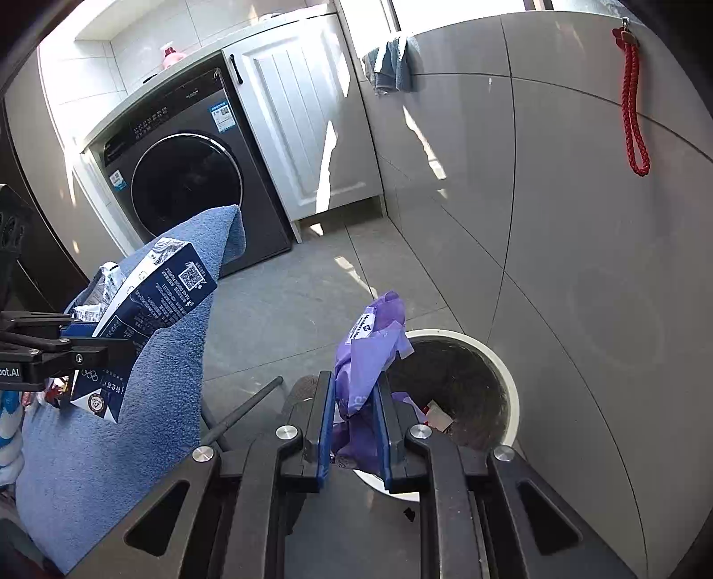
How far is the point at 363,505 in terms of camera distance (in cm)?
47.1

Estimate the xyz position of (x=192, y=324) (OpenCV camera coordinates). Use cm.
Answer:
(-16.5, 1.5, 25.0)

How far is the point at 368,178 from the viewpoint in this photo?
3.308ft

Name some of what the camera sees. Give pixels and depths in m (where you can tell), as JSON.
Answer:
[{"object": "red cord", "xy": [633, 98]}, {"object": "crumpled purple plastic wrapper", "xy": [372, 352], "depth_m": 0.113}, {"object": "dark washing machine", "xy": [187, 178], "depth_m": 0.787}, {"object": "white round trash bin", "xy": [504, 370], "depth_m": 0.330}]

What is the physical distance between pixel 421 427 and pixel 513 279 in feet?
1.269

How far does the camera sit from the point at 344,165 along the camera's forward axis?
37.39 inches

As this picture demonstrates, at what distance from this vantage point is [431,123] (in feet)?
1.398

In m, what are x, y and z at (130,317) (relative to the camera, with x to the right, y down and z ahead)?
(-0.136, 0.004, 0.128)

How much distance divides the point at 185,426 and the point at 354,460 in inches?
6.28

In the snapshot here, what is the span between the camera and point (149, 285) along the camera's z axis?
130 mm

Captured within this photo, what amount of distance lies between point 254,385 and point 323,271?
481 mm

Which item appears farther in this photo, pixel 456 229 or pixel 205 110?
pixel 205 110

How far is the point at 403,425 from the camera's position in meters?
0.086

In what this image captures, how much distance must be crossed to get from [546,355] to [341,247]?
87.7 centimetres

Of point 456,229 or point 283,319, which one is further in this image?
point 283,319

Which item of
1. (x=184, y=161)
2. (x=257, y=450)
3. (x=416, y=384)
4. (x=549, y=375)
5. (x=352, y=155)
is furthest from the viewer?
(x=352, y=155)

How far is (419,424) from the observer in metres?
0.082

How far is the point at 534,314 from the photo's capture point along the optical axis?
13.49 inches
